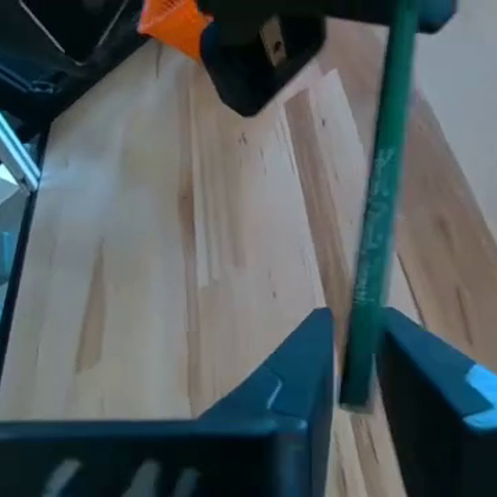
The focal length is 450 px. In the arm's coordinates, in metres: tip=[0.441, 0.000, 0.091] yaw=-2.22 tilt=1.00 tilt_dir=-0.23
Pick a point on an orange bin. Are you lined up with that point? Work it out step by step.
Orange bin: pixel (174, 22)
Spot straight below the gripper: (469, 394)
Error right in the image ≈ -0.164 m
Error up in the image ≈ 0.289 m
Image right, in the arm's axes = (cos(yaw), sin(yaw)) = (cos(-2.22), sin(-2.22)) = (-0.605, -0.797)
Image up, in the arm's axes = (-sin(yaw), cos(yaw)) = (0.797, -0.605)
Move = error right × image right + error up × image up = -0.164 × (-0.605, -0.797) + 0.289 × (0.797, -0.605) = (0.330, -0.044) m
New position = tip + move = (0.441, 0.000) + (0.330, -0.044) = (0.771, -0.044) m
Distance to move = √(0.330² + (-0.044)²) = 0.333 m
Lined up (within 0.02 m)? 0.333 ≥ 0.02, so no
